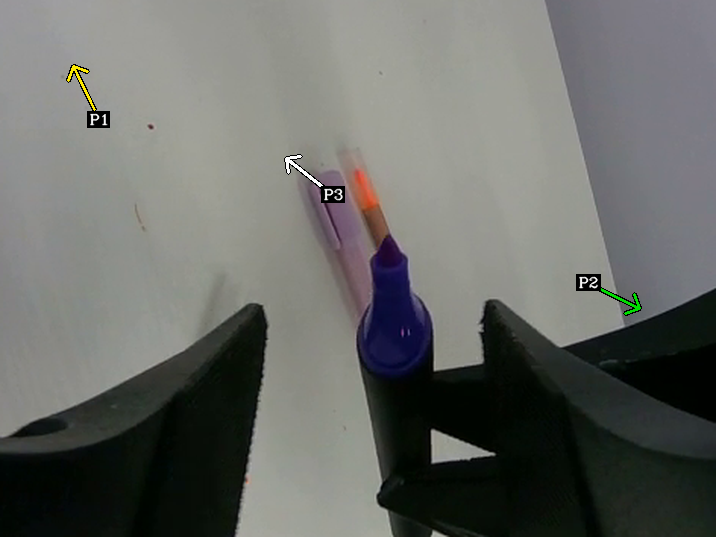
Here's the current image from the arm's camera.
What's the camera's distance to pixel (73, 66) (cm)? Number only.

25.9

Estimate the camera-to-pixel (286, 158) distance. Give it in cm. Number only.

34.4

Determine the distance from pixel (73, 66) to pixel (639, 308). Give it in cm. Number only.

71.8

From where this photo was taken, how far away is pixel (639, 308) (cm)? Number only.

76.4

